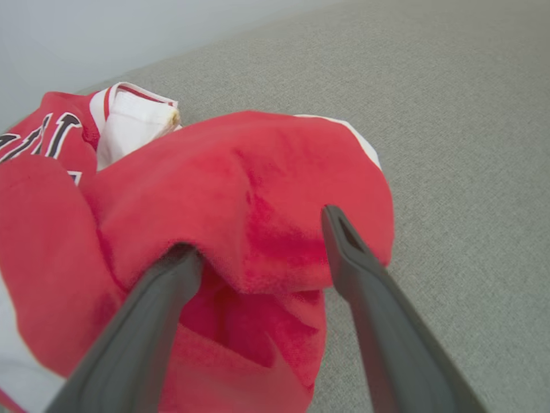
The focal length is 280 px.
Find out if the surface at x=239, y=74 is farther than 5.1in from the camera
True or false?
true
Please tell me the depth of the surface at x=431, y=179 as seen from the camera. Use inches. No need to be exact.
9in, roughly.
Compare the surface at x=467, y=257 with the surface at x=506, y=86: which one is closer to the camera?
The closer one is the surface at x=467, y=257.
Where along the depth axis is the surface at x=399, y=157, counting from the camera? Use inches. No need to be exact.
10in.
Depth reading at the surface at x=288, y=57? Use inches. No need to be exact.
The depth is 11in.
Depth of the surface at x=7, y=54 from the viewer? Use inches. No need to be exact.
Approximately 14in.
